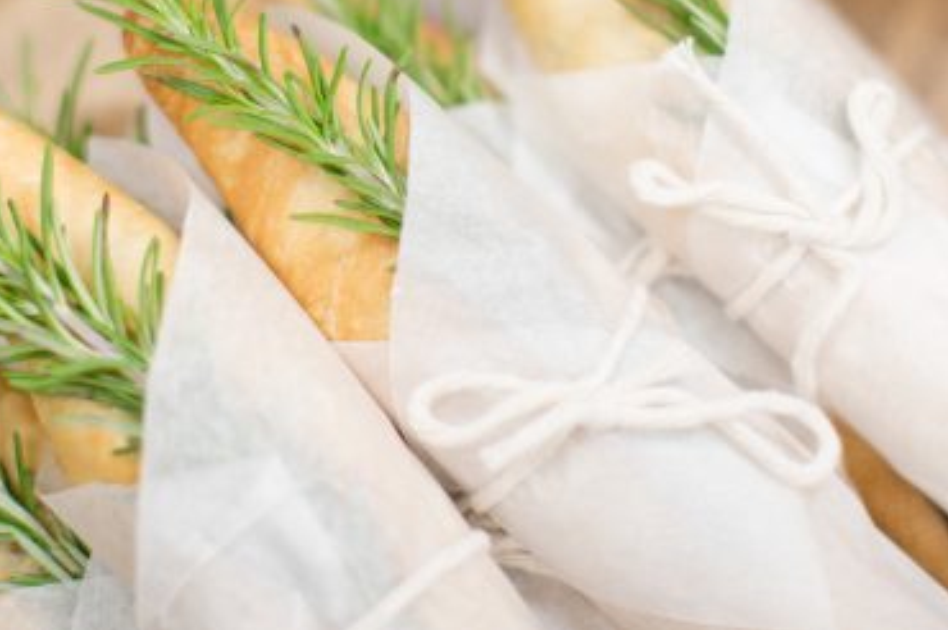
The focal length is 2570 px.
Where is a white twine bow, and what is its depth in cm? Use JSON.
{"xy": [616, 408], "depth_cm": 49.3}
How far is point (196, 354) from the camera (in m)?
0.484
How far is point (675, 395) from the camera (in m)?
0.497
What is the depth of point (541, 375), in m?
0.498
